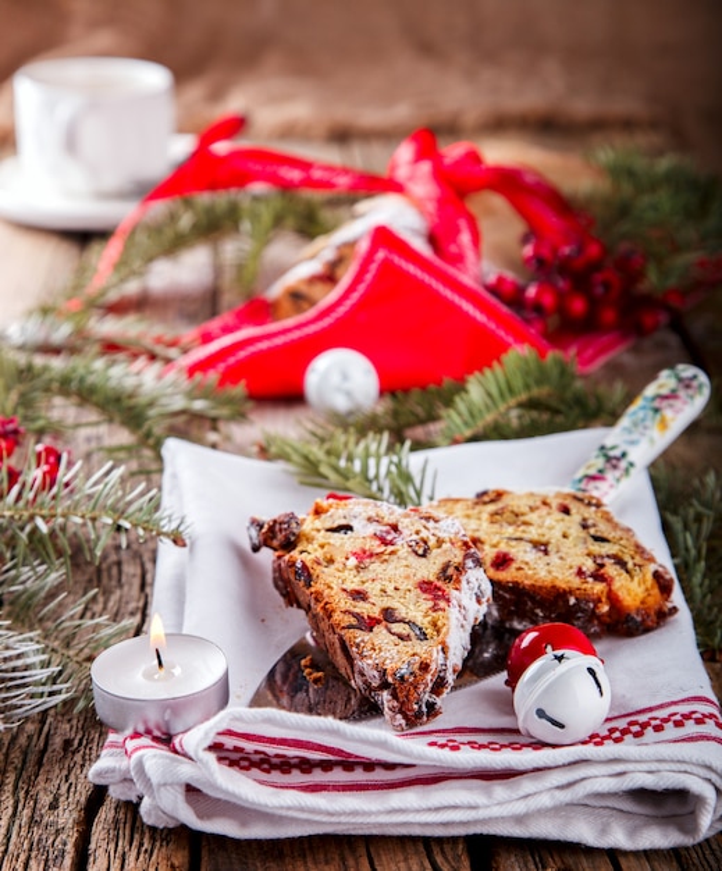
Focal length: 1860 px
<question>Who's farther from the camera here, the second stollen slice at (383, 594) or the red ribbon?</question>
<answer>the red ribbon</answer>
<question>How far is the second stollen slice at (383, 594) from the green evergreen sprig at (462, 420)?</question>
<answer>14.7 cm</answer>
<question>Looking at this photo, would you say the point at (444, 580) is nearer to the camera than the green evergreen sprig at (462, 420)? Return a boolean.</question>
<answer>true</answer>
